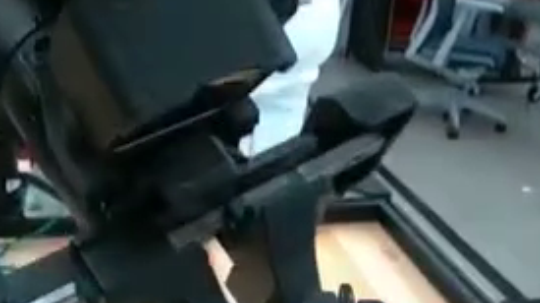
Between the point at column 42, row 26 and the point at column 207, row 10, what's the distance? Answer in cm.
About 7 cm
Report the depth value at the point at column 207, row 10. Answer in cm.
About 16 cm
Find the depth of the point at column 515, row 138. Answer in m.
About 3.48 m
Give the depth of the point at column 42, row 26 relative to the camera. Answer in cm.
About 20 cm
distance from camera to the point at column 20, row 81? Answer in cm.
About 21 cm
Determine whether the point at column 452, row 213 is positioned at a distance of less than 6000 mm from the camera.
Yes
